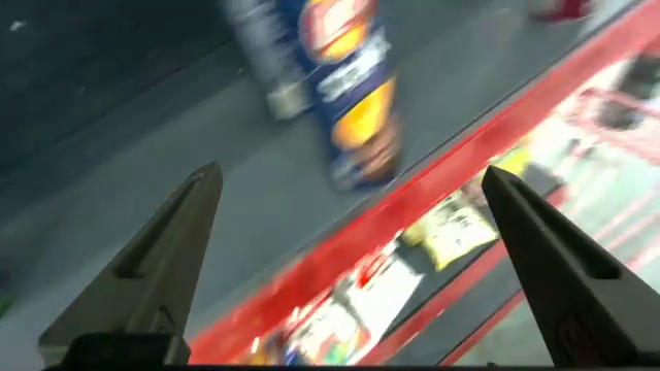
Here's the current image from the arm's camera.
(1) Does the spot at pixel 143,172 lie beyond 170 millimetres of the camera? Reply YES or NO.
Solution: YES
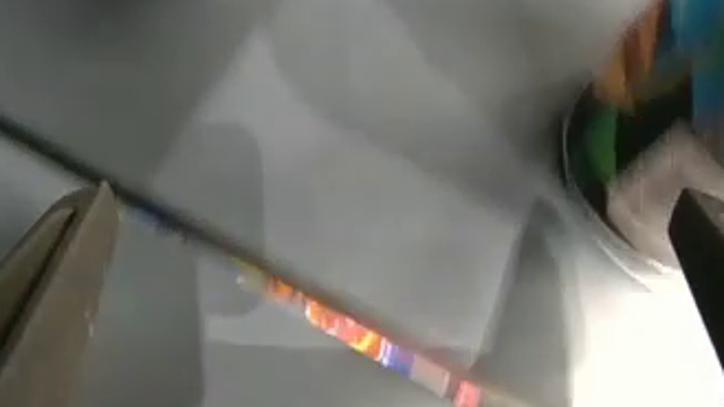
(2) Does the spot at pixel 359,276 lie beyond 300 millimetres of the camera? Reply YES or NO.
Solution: NO
